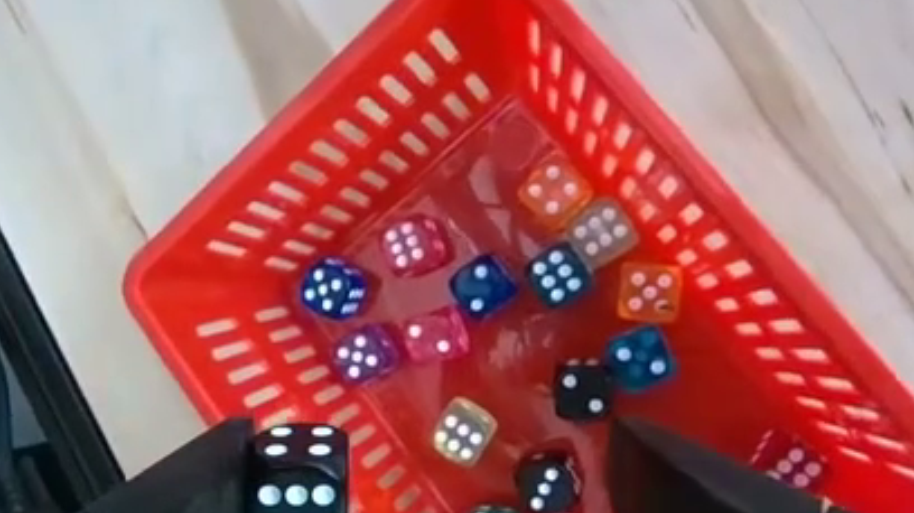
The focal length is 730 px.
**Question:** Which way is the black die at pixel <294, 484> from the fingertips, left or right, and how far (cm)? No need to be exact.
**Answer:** Just about 2 centimeters to the left.

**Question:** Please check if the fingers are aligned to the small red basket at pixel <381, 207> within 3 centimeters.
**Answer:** Yes

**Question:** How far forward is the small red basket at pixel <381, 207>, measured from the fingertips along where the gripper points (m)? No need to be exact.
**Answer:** The small red basket at pixel <381, 207>: 0.11 meters.

